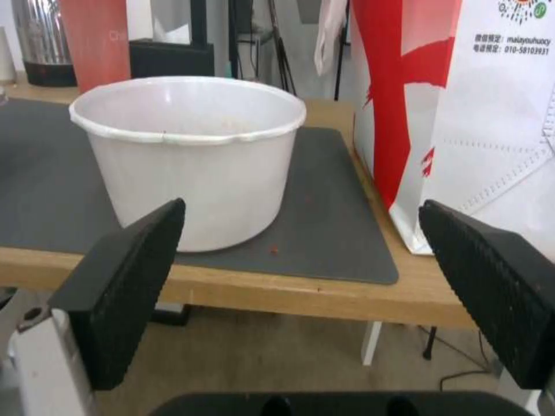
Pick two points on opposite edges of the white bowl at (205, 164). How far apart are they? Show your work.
Physical span: about 17.2 cm
Edge pixels: (98, 164), (288, 164)
Apparent span = 288 - 98 = 190 px
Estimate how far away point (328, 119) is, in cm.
70.1
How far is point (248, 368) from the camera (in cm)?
115.3
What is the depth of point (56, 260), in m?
0.258
